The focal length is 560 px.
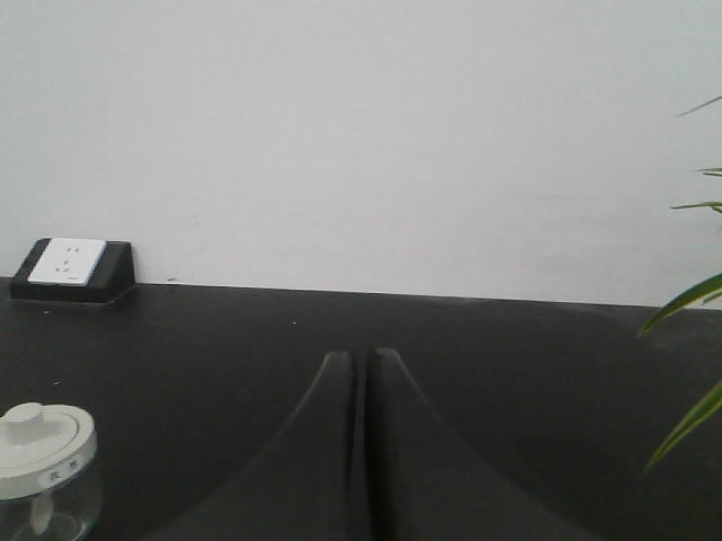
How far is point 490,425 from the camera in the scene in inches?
21.83

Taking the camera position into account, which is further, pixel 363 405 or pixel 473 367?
pixel 473 367

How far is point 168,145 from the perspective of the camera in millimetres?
837

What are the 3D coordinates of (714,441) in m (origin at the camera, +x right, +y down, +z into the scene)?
(0.342, 0.185, 0.543)

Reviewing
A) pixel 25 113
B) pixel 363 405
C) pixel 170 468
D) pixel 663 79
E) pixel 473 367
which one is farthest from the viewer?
pixel 25 113

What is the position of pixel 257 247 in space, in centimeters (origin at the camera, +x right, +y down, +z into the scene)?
(-16.2, -0.5, 87.8)

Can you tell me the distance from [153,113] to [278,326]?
36.5cm

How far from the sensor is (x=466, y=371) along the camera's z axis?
65.4 centimetres

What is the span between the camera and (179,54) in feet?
2.599

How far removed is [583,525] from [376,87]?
23.15 inches

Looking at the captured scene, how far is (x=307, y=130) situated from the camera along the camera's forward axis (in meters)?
0.815

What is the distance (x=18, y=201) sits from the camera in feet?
2.894

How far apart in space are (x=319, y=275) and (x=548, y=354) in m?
0.364

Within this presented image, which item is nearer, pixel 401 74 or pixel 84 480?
pixel 84 480

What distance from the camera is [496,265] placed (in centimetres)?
86.5

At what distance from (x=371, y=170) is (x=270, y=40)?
0.753ft

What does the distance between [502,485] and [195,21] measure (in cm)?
82.0

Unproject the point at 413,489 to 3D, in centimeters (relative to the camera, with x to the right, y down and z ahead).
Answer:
(0.7, 3.1, 7.2)

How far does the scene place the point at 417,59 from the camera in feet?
2.539

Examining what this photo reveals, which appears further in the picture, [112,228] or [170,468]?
[112,228]

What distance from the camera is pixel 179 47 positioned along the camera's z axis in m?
0.789

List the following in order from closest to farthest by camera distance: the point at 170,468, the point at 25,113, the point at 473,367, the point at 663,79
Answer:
the point at 170,468 < the point at 473,367 < the point at 663,79 < the point at 25,113

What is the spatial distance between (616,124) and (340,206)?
1.348 ft
